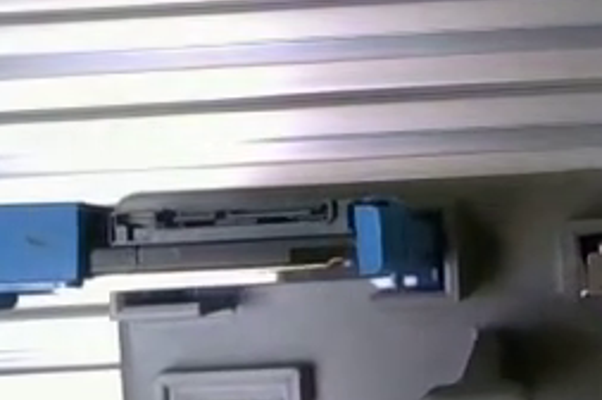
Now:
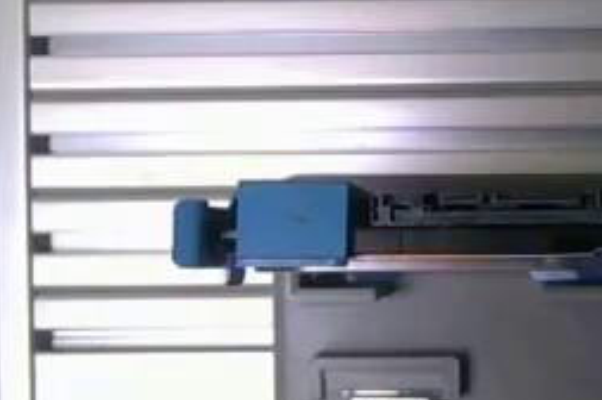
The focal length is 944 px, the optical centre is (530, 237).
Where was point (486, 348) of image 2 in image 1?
[329, 358]
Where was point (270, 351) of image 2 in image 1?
[117, 369]
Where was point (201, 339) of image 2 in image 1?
[49, 359]
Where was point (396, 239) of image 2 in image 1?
[131, 258]
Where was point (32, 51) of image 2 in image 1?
out of view
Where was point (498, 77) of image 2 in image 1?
[333, 86]
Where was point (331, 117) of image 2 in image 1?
[169, 134]
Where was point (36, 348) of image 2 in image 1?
out of view
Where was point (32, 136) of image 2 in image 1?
out of view
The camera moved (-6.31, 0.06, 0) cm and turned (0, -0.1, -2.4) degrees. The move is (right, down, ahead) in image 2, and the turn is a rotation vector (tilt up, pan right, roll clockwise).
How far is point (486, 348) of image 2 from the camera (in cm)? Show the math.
In image 1: (329, 358)
Lens distortion: small
Corrected for the turn = (329, 358) rotated by (0, 0.1, 2.4) degrees = (326, 349)
Parallax in x = 326 - 486 = -160 px
Pixels from centre = 326 - 530 = -204 px
Depth = (focal length * move right - pixels from centre * move ahead) / parallax = (944 * (-6.31) - (-204) * 0) / (-160) = (-5956.64 - 0) / (-160) = -5956.64 / (-160) = 37.2 cm
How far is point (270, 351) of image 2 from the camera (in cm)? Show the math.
In image 1: (117, 369)
Lens distortion: small
Corrected for the turn = (117, 369) rotated by (0, 0.1, 2.4) degrees = (114, 352)
Parallax in x = 114 - 270 = -156 px
Pixels from centre = 114 - 530 = -416 px
Depth = (focal length * move right - pixels from centre * move ahead) / parallax = (944 * (-6.31) - (-416) * 0) / (-156) = (-5956.64 - 0) / (-156) = -5956.64 / (-156) = 38.2 cm
